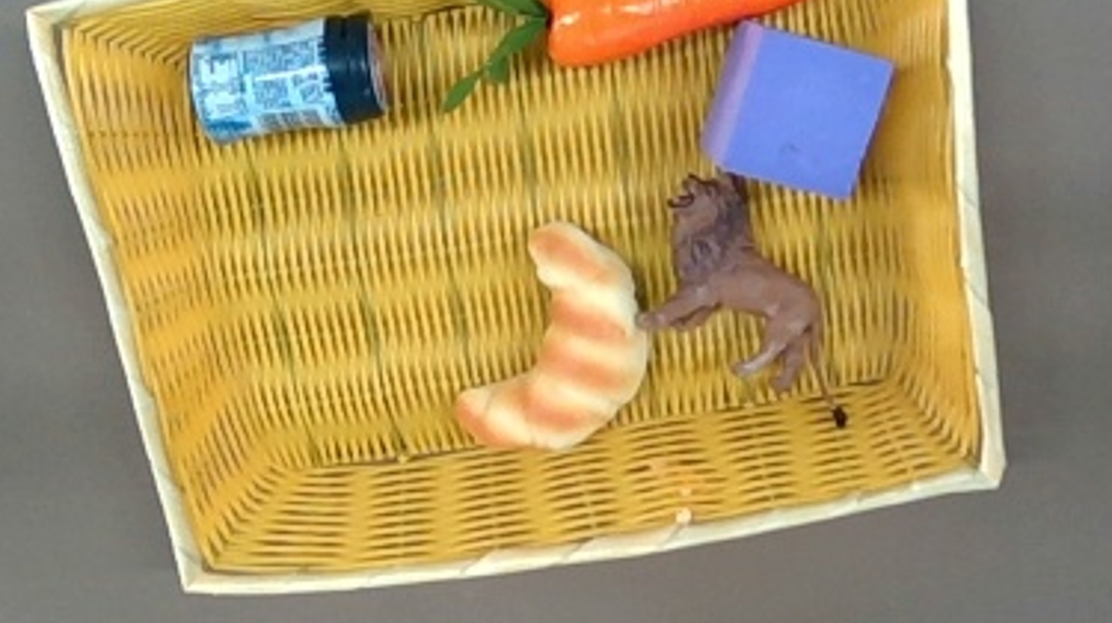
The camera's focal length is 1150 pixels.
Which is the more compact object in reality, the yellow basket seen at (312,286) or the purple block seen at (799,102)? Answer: purple block
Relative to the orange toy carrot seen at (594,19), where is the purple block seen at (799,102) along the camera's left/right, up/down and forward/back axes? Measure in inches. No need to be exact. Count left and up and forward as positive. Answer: -3, -2, -1
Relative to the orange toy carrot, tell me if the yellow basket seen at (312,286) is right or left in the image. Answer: left
